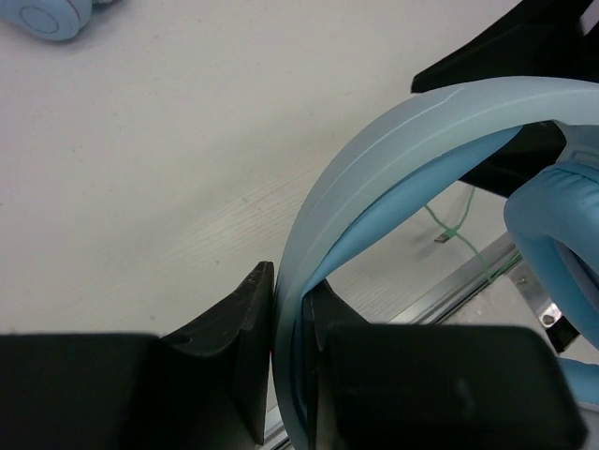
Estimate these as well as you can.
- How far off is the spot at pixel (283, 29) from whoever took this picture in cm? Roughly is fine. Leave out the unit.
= 48
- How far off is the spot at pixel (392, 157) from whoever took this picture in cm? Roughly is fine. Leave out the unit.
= 10
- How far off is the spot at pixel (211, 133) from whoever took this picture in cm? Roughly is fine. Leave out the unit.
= 43
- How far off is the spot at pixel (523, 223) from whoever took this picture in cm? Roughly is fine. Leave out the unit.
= 17
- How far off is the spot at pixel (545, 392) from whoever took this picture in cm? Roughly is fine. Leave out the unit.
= 3
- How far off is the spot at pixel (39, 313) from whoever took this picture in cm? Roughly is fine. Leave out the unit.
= 35
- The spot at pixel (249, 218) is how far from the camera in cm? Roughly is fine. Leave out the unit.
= 42
